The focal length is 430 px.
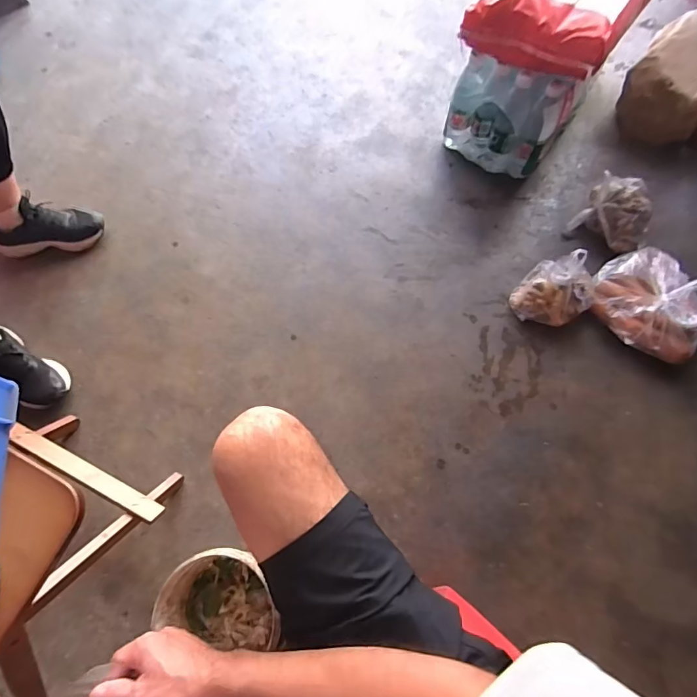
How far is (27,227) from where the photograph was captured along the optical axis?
40.93 inches

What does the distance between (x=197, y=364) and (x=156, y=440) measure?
196 millimetres

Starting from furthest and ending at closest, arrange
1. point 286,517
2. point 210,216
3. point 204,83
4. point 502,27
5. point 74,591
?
1. point 204,83
2. point 210,216
3. point 502,27
4. point 74,591
5. point 286,517

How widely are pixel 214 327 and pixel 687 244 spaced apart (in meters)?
1.219

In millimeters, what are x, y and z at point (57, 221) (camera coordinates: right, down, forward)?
(-734, -314, 1064)

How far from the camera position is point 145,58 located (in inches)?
54.19

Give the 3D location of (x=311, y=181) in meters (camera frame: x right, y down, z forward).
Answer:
(-0.104, -0.446, 1.176)

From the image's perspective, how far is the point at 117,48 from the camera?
142.5 centimetres

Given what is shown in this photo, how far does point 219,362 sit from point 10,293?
588 millimetres

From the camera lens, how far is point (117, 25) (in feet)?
4.915

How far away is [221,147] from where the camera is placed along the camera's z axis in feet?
4.041

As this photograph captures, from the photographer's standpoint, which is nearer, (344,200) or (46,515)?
(46,515)

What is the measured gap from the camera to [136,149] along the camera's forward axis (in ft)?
3.994

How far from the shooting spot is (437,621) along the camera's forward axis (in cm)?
41.2

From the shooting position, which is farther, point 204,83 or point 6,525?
point 204,83

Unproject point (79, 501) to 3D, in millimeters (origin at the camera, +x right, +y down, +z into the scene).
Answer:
(-290, 166, 442)

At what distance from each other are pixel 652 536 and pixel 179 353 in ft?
3.580

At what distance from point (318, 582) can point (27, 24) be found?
2.061 metres

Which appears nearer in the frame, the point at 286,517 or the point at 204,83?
the point at 286,517

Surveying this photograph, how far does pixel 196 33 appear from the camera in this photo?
1.438 metres

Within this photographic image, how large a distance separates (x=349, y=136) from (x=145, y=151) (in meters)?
0.578

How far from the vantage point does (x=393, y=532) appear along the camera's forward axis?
848mm

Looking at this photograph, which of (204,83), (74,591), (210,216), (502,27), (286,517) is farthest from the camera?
(204,83)
